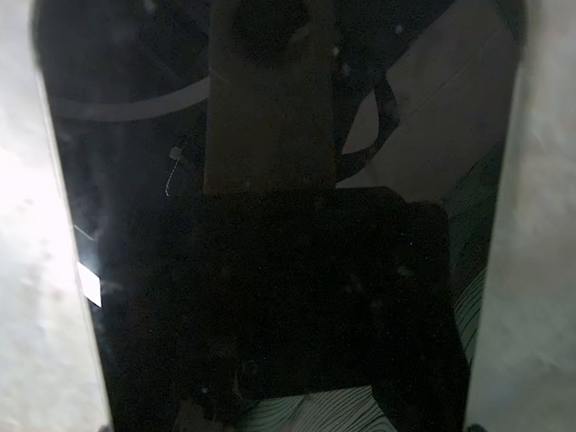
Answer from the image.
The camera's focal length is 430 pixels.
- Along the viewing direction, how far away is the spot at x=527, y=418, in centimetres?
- That's 10.0 cm.
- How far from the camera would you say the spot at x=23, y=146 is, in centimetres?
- Depth: 7.4 cm.
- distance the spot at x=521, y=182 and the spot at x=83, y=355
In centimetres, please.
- Roughly 9.1 cm.
